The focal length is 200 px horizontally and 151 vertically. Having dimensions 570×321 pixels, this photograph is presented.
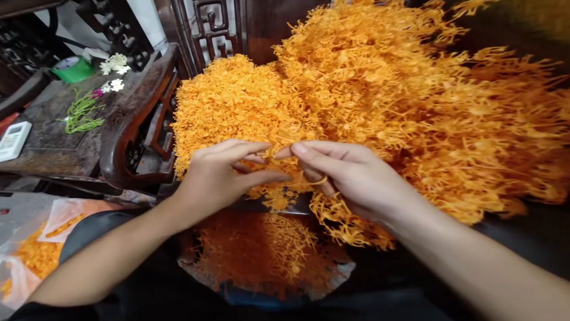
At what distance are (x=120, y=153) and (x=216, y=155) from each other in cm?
17.2

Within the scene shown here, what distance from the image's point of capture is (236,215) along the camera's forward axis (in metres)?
0.54

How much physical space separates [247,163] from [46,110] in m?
0.56

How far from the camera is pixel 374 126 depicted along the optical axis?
0.38 metres

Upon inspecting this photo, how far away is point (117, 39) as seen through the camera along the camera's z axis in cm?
30.2

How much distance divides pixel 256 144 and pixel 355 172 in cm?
9.7

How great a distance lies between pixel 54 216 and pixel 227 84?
0.68m

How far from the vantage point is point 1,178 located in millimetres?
384

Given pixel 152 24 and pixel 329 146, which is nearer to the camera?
pixel 329 146

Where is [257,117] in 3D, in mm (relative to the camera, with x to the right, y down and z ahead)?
(-51, -119, 436)

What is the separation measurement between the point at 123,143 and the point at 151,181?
0.13 metres

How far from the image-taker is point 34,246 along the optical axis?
14.80 inches

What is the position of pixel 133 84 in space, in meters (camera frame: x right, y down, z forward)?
(-0.350, -0.244, 0.382)

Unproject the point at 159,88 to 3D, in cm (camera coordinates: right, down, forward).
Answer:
(-25.3, -20.4, 35.9)

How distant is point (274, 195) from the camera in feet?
1.54

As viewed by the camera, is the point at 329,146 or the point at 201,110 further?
the point at 201,110

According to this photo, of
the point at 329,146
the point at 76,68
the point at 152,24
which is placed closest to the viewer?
the point at 329,146

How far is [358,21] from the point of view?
0.40 m

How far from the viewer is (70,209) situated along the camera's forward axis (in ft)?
1.43

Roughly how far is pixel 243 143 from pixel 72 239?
33.9 cm

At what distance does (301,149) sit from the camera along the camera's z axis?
9.87 inches

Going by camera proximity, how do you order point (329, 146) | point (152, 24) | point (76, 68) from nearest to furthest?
1. point (329, 146)
2. point (76, 68)
3. point (152, 24)
